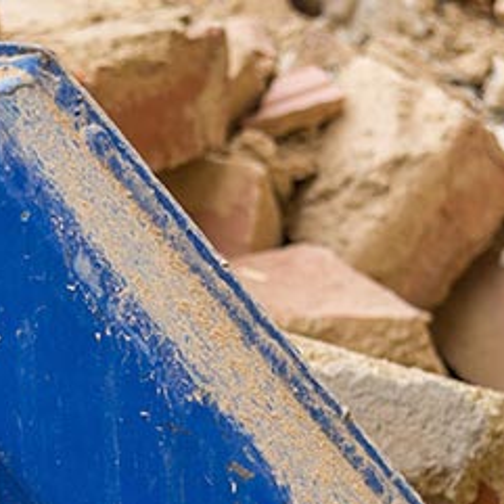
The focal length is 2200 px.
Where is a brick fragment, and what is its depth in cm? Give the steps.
Location: (337, 306)
Endpoints: (235, 260), (444, 367)
Apparent span = √((444 - 235)² + (367 - 260)²) = 235 px
Real span ≈ 14.4 cm
Distance = focal length × real span / apparent span = 2200 × 14.4 / 235 = 134.8 cm
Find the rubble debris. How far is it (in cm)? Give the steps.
Location: (404, 185)
Endpoints: (371, 59), (436, 304)
Apparent span = √((436 - 371)² + (304 - 59)²) = 253 px
Real span ≈ 17.7 cm
Distance = focal length × real span / apparent span = 2200 × 17.7 / 253 = 153.9 cm
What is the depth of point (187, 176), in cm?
148.2
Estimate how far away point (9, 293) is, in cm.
76.0
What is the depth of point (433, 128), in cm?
153.3
